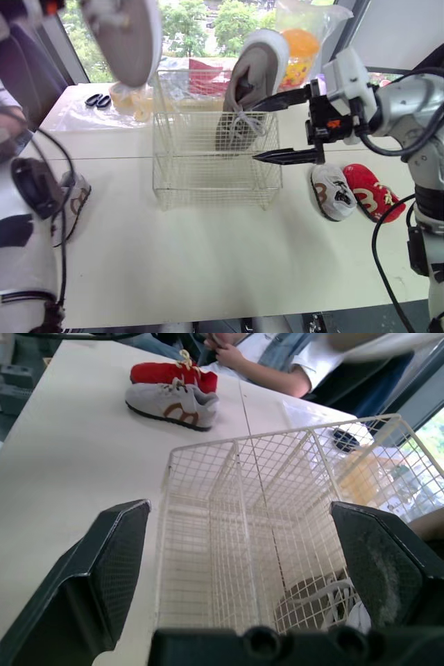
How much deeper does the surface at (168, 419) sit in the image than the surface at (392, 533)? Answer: 39.0 centimetres.
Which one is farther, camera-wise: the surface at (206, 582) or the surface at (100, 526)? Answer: The surface at (206, 582).
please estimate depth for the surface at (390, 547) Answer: 6.7 centimetres.
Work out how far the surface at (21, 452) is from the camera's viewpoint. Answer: 33.6 centimetres.
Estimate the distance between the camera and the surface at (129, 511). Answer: 8.0 centimetres.
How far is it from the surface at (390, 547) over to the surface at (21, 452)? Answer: 40.5 centimetres.
